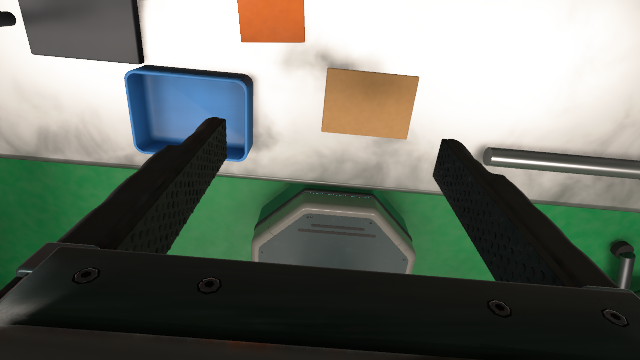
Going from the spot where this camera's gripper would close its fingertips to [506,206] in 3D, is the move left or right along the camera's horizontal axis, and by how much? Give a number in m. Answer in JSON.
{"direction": "right", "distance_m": 0.064}

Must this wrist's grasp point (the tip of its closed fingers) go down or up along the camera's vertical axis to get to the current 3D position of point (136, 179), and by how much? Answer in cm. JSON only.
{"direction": "down", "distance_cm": 1.8}

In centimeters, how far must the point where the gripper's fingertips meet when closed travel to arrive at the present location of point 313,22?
17.6

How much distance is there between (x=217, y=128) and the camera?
18.5 cm

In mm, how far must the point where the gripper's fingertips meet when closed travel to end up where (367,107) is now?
168

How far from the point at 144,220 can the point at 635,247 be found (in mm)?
1930

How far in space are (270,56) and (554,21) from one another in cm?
26.2

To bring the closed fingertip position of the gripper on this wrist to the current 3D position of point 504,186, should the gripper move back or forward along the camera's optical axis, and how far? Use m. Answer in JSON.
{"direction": "back", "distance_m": 0.056}

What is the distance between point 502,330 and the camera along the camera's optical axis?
68mm

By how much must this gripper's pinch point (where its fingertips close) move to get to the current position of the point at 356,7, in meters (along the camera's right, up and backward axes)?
(0.026, 0.137, -0.117)

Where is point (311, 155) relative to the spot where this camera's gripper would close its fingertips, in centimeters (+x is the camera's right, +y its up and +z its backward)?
(-1.6, 0.8, -18.1)

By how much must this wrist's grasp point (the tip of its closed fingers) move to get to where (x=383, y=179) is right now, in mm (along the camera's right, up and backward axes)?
(63, -18, -193)

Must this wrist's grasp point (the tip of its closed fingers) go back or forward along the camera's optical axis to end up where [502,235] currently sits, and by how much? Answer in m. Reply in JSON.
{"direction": "back", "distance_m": 0.076}

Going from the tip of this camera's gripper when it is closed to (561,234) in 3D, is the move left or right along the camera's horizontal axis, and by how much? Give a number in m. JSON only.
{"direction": "right", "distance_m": 0.074}

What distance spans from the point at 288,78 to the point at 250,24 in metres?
0.059

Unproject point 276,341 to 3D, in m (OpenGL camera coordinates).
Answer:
(-0.008, -0.028, -0.063)

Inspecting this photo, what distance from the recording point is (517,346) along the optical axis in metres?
0.065

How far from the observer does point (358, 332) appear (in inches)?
2.54

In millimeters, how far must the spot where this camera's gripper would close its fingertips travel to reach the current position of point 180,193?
95

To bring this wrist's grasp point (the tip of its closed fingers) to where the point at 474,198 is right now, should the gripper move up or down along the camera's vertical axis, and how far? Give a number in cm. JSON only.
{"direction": "down", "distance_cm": 2.6}
